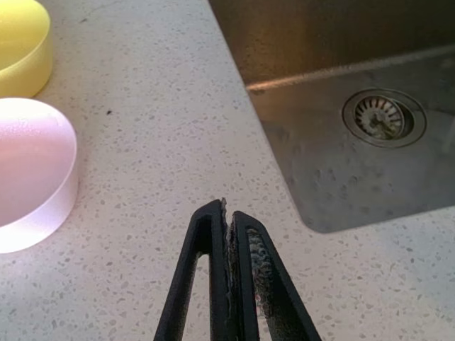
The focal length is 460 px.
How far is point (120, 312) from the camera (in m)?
0.305
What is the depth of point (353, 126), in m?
0.642
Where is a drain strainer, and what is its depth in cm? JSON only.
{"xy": [384, 119], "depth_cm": 64.3}
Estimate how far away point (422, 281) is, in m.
0.299
